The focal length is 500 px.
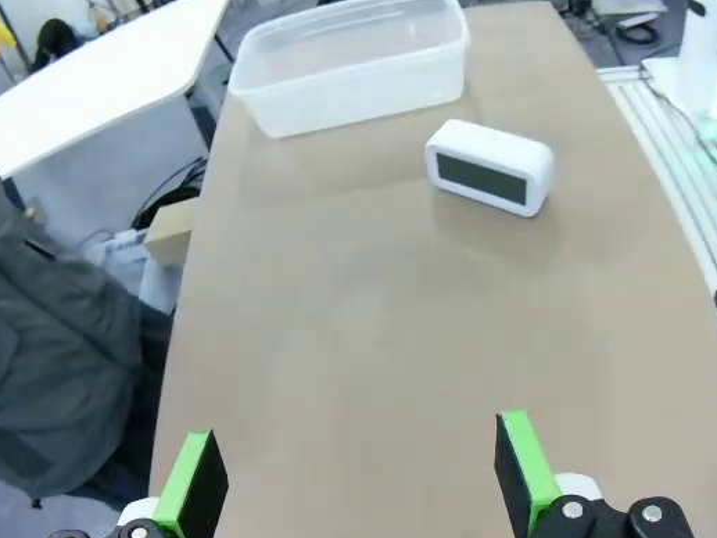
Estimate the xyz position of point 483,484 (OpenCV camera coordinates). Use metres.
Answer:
(0.107, 0.182, 0.393)

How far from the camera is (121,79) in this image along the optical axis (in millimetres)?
1050

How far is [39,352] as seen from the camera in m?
0.492

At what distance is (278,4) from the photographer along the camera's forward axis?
313.3cm

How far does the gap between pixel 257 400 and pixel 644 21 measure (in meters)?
2.692

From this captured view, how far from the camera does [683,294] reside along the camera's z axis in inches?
17.25

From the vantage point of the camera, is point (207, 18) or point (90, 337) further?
point (207, 18)

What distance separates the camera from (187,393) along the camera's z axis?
1.692 ft

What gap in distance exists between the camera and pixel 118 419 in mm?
594

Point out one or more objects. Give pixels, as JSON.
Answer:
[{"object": "clear tub", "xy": [350, 92]}]

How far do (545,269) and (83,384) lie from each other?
1.802 ft

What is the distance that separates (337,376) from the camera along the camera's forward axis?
48.7 cm

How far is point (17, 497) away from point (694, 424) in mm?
2180

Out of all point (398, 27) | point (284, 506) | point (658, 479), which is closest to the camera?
point (658, 479)

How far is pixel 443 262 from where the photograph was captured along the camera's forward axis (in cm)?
53.1

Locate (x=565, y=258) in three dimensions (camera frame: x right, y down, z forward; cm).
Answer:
(21.5, -1.2, 49.7)

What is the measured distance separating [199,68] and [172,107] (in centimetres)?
196.8
